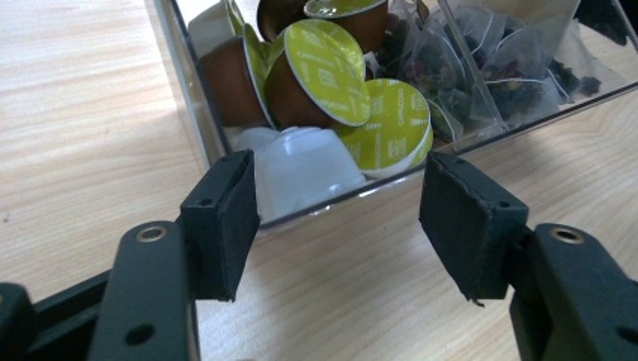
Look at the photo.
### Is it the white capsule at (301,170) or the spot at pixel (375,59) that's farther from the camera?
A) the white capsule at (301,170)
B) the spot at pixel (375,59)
B) the spot at pixel (375,59)

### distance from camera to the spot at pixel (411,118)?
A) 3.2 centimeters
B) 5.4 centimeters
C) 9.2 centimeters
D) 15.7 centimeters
D) 15.7 centimeters

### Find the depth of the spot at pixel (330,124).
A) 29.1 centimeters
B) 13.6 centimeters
B) 13.6 centimeters

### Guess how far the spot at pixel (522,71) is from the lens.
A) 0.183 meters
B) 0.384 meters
A) 0.183 meters

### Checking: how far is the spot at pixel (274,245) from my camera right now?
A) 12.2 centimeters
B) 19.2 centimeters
B) 19.2 centimeters

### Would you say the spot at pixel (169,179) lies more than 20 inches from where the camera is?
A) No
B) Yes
A) No

